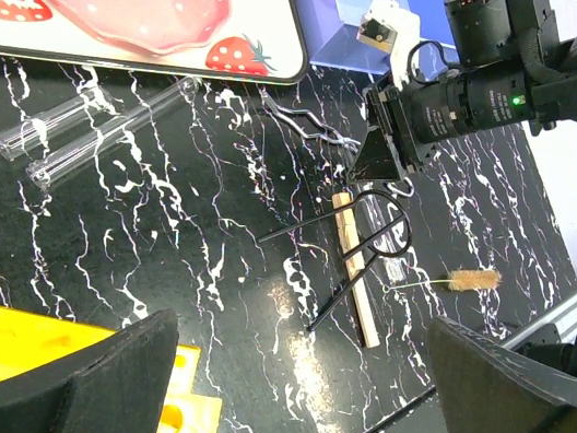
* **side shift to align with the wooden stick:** right: 0.041 m
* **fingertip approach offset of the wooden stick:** 0.269 m
